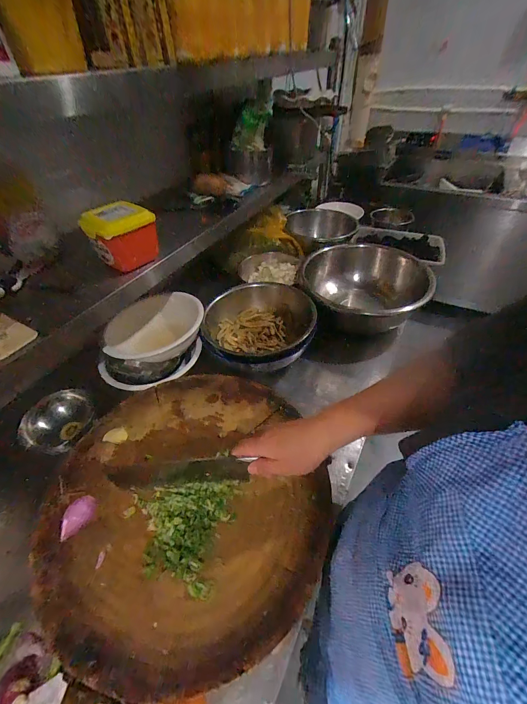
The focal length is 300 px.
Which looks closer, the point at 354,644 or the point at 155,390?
the point at 354,644

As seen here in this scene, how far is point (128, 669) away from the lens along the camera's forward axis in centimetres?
34.9

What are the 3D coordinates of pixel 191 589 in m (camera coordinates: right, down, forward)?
(-0.096, 0.315, 0.392)

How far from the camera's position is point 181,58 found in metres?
0.505

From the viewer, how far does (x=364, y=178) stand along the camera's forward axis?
49.00 inches

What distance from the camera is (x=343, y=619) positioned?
0.352 meters

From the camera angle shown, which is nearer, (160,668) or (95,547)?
(160,668)

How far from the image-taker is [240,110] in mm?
696

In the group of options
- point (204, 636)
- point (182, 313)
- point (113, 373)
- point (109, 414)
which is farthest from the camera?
point (182, 313)

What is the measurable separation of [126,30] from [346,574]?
861 millimetres

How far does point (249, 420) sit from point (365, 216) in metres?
0.967

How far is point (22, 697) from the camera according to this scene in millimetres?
383

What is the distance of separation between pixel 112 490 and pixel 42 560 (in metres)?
0.119

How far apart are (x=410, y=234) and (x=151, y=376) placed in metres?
1.019

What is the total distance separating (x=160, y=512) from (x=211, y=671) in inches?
7.65

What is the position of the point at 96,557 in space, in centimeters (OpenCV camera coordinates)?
(-24.1, 29.6, 42.7)

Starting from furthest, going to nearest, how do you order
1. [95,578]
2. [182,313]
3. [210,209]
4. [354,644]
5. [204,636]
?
[210,209] > [182,313] > [95,578] > [204,636] > [354,644]

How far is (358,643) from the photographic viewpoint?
31.6 centimetres

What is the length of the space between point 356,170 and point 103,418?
1.265m

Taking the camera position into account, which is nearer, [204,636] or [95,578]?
[204,636]

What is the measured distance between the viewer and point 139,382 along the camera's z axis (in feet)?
2.183

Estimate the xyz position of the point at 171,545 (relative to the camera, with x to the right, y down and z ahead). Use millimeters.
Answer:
(-130, 275, 421)

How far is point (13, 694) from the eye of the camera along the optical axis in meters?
0.385
